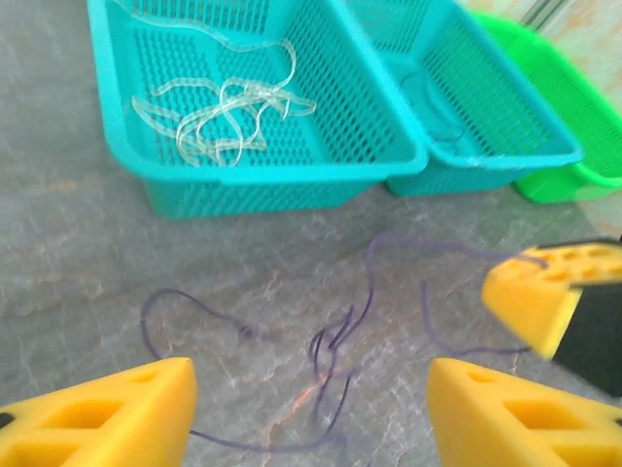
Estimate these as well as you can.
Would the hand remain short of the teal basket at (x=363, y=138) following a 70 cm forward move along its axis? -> No
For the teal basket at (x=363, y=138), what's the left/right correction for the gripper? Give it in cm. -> Right by 5.3 cm
